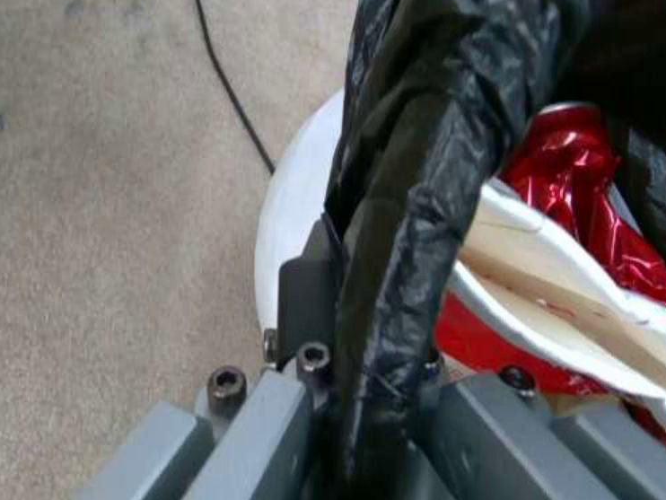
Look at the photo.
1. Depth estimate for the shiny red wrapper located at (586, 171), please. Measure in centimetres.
roughly 20.1 cm
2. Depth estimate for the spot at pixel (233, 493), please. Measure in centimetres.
roughly 6.6 cm
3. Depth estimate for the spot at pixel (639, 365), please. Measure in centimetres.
roughly 12.7 cm
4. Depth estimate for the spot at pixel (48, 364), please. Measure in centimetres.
roughly 36.0 cm
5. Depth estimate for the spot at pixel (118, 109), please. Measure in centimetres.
roughly 46.3 cm
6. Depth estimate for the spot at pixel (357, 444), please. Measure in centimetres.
roughly 8.2 cm
